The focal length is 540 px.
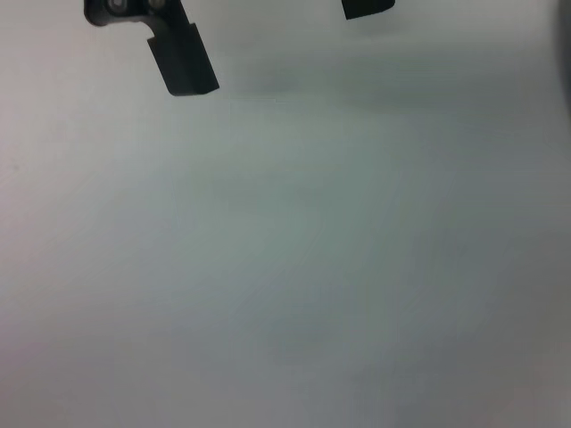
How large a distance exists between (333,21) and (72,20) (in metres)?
0.123

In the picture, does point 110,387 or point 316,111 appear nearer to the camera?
point 110,387

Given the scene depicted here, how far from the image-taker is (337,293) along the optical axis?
0.676ft

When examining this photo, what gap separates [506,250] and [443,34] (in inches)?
4.12

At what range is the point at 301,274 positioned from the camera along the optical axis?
0.686ft

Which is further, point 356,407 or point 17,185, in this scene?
point 17,185

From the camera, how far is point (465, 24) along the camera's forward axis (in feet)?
0.823

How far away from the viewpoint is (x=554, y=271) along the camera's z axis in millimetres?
206

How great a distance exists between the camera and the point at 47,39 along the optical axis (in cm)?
25.5

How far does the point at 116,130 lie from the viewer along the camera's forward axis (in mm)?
236

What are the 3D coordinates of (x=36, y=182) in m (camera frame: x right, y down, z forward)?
(-0.106, -0.014, 0.228)

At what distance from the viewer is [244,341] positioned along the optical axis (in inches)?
7.89

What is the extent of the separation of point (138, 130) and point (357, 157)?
0.095m

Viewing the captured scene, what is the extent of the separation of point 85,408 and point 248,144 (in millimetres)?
119

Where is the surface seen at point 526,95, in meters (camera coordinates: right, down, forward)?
(0.102, -0.052, 0.235)

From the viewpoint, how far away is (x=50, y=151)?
0.233 meters

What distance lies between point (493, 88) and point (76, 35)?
0.192m

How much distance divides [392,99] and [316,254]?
79mm

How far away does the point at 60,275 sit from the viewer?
212 millimetres

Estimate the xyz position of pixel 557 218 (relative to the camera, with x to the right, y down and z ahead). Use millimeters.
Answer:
(105, 1, 214)
